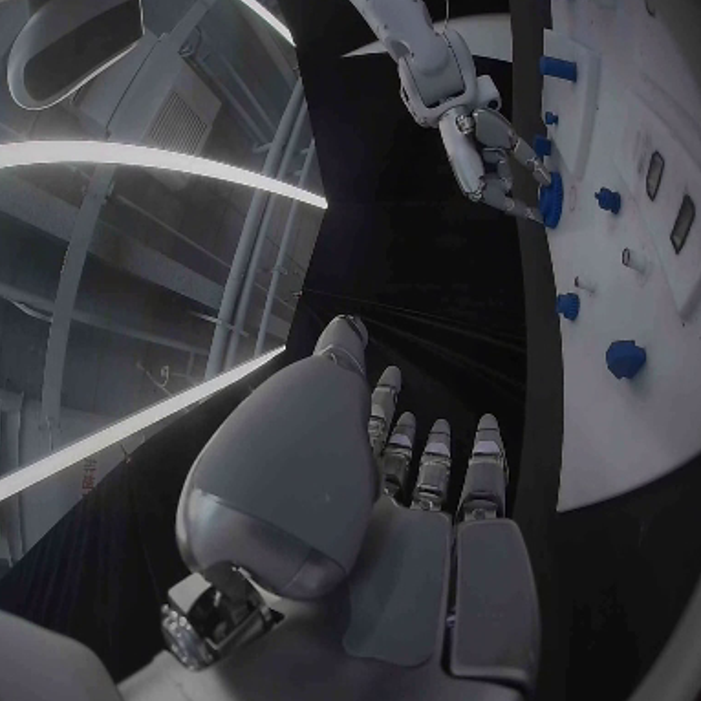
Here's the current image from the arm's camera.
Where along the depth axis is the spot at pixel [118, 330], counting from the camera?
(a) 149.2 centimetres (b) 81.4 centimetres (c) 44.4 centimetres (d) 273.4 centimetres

a

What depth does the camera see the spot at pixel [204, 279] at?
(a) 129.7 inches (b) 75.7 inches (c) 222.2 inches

b

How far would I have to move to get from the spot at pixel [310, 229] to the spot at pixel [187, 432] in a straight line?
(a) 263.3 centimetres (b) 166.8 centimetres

a

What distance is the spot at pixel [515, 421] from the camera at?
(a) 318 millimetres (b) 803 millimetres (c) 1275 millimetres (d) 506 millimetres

b

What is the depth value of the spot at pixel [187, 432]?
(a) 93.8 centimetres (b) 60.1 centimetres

a

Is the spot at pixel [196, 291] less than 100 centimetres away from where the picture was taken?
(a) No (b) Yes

a

